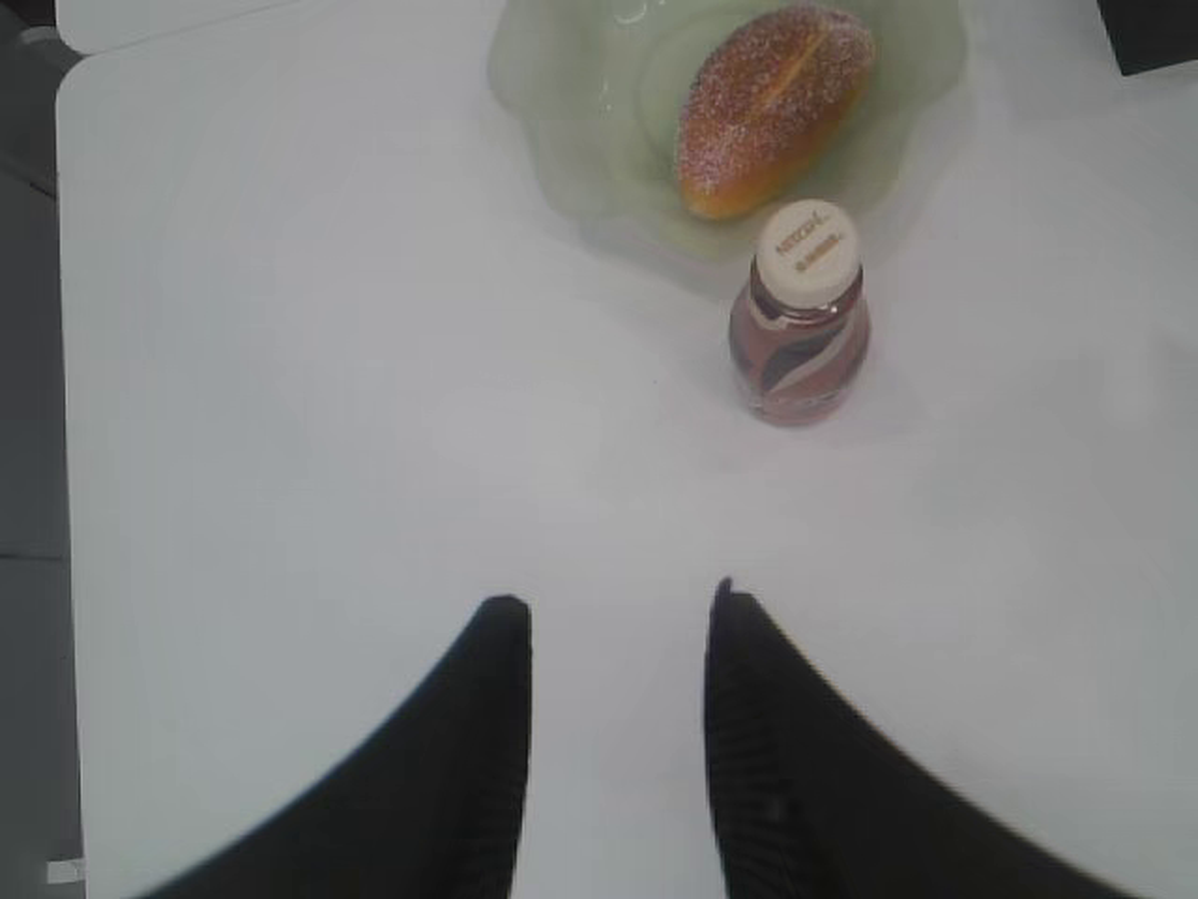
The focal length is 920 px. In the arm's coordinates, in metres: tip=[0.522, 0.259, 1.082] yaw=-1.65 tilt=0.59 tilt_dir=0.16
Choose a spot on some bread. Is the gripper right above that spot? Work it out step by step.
Bread: pixel (779, 85)
Spot straight below the gripper: (716, 623)
Error right in the image ≈ 0.035 m
Error up in the image ≈ 0.232 m
Image right, in the arm's axes = (cos(yaw), sin(yaw)) = (cos(-1.65), sin(-1.65)) = (-0.079, -0.997)
Image up, in the arm's axes = (-sin(yaw), cos(yaw)) = (0.997, -0.079)
Move = error right × image right + error up × image up = 0.035 × (-0.079, -0.997) + 0.232 × (0.997, -0.079) = (0.229, -0.053) m
Target = tip + move = (0.522, 0.259) + (0.229, -0.053) = (0.751, 0.206) m
Distance to move = √(0.229² + (-0.053)²) = 0.235 m
Lined up (within 0.02 m)? 0.235 ≥ 0.02, so no
